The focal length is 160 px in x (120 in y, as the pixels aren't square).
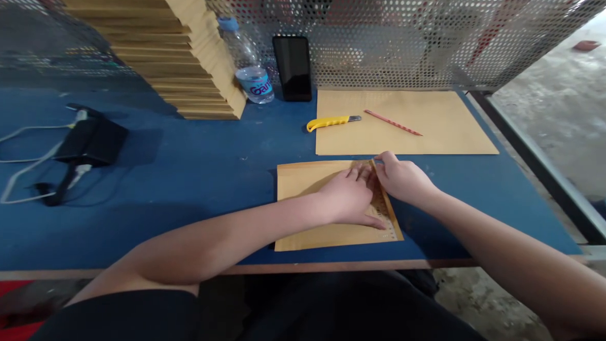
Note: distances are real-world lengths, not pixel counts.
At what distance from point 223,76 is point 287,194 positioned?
0.372 metres

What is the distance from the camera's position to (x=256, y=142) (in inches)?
16.39

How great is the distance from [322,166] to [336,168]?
3.0 cm

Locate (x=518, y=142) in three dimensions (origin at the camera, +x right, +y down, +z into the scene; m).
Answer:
(0.605, -0.105, 0.377)

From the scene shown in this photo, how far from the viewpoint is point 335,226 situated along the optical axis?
0.287 m

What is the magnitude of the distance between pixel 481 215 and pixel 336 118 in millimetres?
373

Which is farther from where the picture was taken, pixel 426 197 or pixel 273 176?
pixel 273 176

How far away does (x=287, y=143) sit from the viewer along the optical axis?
401mm

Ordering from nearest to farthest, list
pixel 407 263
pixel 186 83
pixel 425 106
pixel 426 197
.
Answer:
pixel 426 197 → pixel 407 263 → pixel 186 83 → pixel 425 106

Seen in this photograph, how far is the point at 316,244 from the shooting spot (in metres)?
0.266

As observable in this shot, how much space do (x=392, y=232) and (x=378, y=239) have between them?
1.25 inches

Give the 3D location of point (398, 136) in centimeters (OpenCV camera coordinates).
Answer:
(23.4, -11.1, 37.3)

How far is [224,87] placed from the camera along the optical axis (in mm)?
402

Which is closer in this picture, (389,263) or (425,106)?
(389,263)

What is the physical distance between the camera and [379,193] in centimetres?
30.6

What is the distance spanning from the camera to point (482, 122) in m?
0.383

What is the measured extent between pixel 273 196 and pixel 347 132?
26.5 cm

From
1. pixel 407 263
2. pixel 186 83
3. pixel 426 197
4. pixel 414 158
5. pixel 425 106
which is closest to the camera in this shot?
pixel 426 197

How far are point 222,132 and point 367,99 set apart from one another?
1.364 feet

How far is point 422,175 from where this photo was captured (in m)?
0.245

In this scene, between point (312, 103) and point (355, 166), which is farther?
point (312, 103)

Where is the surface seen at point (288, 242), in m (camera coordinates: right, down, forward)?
(-0.021, 0.155, 0.274)

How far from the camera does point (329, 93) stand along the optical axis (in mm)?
495
